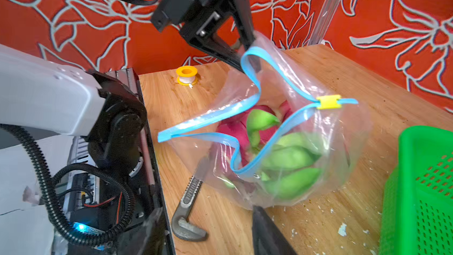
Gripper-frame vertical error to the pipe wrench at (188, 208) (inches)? 5.5 in down
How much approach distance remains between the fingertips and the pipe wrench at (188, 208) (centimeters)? 11.2 cm
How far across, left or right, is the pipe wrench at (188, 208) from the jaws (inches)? 1.2 in left
